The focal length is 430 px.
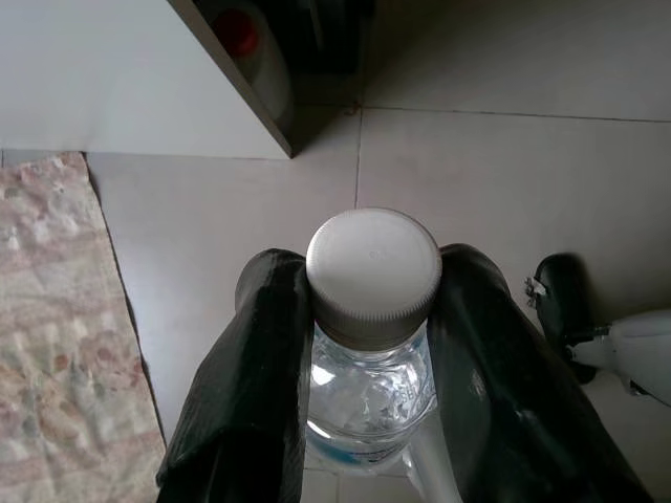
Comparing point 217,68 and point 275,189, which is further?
point 275,189

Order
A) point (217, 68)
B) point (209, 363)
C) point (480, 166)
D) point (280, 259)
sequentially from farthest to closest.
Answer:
1. point (480, 166)
2. point (217, 68)
3. point (280, 259)
4. point (209, 363)

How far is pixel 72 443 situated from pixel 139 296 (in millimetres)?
282

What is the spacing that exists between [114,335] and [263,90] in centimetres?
48.8

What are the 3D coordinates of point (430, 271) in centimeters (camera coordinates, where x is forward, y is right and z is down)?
(8.1, 1.8, 0.4)

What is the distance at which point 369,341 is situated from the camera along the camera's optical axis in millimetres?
84

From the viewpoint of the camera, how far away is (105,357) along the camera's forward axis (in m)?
0.712

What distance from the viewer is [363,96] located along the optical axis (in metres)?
0.663

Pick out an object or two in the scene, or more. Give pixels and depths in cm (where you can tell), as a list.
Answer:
- pale tile floor (494, 178): 65.7 cm
- white cap (373, 262): 8.4 cm
- clear water bottle (369, 392)
- flowery rug (52, 315): 71.6 cm
- red cap (252, 47): 45.6 cm

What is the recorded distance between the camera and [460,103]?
658 mm

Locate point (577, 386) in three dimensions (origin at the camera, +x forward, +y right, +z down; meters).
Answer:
(0.063, 0.036, 0.020)

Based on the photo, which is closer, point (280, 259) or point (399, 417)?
point (280, 259)

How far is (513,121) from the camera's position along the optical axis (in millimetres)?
657

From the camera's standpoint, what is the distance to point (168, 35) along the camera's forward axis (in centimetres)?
26.6

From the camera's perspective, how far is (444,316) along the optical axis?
77 mm

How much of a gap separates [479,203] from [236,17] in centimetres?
42.8

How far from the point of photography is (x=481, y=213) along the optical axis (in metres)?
0.659

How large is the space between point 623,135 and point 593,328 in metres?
0.306
